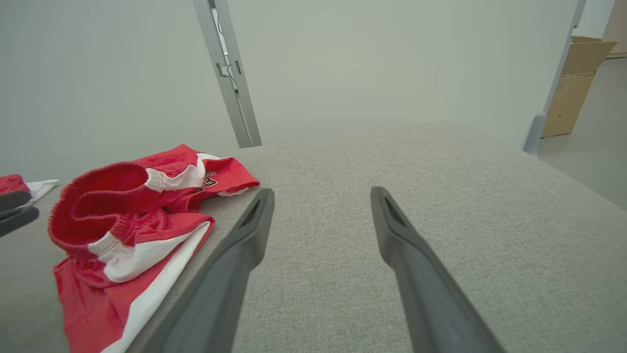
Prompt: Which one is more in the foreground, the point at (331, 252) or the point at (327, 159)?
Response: point at (331, 252)

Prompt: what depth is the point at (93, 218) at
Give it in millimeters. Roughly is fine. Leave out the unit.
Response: 234

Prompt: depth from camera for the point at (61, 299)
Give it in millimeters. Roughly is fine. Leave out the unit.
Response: 205

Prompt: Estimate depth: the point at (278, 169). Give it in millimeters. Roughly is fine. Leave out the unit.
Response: 372

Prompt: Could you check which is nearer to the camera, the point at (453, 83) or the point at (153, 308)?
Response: point at (153, 308)

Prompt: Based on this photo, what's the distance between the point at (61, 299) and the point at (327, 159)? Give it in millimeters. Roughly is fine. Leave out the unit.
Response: 339

